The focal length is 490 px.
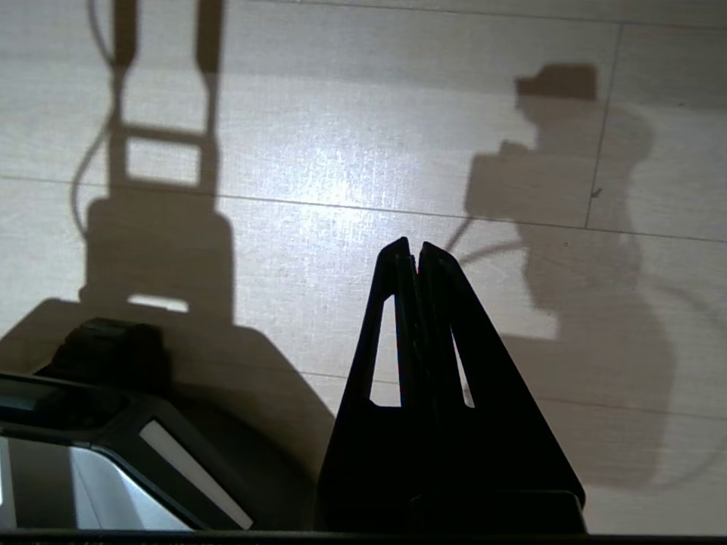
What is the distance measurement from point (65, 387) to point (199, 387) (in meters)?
0.189

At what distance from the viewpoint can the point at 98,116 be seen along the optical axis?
542 millimetres

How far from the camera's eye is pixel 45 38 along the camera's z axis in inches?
20.85

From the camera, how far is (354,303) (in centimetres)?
55.3

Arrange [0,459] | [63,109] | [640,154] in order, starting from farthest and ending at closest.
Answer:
[63,109], [640,154], [0,459]

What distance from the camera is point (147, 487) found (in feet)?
1.225

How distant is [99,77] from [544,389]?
1.961ft

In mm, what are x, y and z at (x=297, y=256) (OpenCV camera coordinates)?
(-72, -18, 550)

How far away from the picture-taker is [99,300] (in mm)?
593

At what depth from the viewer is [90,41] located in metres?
0.524

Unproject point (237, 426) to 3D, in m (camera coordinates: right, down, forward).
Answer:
(-0.155, 0.190, 0.607)

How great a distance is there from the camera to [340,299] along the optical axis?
554 millimetres

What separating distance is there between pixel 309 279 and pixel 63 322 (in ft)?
1.036

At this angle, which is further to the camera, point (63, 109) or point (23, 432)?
point (63, 109)

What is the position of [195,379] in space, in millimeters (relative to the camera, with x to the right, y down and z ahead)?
(-203, 130, 600)

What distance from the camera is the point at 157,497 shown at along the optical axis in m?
0.374

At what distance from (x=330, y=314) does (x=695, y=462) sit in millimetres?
457

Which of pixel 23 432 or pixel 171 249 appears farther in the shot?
pixel 171 249

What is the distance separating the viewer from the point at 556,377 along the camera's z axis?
1.785ft

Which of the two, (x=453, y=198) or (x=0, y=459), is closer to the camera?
(x=0, y=459)

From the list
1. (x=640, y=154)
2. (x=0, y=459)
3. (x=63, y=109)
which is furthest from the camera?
(x=63, y=109)

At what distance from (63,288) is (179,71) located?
29.4 cm

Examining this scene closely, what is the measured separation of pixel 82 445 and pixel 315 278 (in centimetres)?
27.2
